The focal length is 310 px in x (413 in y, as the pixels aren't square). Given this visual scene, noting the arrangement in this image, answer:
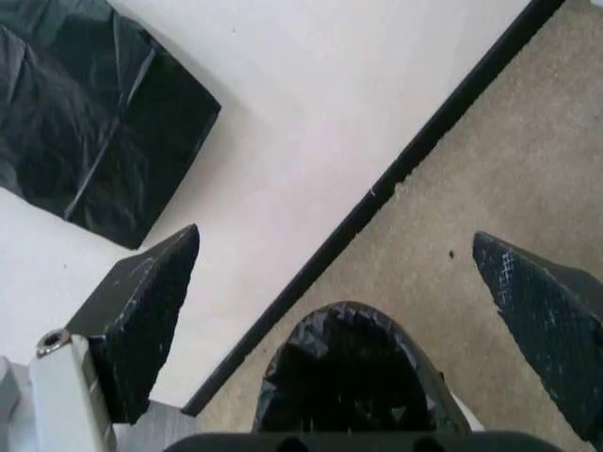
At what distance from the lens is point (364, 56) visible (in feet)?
1.81

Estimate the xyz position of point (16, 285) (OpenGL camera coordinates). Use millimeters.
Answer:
(-574, -91, -617)

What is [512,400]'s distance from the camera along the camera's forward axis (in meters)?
0.44

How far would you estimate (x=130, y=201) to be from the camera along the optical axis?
54.5cm

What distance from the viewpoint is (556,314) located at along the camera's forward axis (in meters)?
0.08

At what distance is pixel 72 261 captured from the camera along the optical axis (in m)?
0.62

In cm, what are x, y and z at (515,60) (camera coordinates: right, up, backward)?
(44.0, 25.1, -61.4)

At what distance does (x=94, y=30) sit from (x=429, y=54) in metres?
0.55

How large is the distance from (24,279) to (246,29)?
0.58 metres

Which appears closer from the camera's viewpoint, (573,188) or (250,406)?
(573,188)

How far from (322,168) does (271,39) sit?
0.740ft

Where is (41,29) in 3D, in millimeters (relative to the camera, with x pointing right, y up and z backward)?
(-338, 194, -401)

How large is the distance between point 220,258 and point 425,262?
44.4cm

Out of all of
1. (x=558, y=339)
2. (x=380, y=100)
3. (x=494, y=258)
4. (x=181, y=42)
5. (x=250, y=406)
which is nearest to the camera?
(x=558, y=339)

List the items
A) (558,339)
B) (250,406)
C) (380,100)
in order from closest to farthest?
(558,339) < (380,100) < (250,406)

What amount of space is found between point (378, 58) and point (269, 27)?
20.4cm

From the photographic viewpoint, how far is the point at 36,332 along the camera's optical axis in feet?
2.25

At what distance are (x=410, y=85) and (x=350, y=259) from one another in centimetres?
32.1

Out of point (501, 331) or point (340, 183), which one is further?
point (340, 183)

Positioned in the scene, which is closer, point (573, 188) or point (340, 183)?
point (573, 188)

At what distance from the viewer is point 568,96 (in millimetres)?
524

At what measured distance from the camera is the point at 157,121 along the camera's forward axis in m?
0.48

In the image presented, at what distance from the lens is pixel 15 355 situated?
700mm
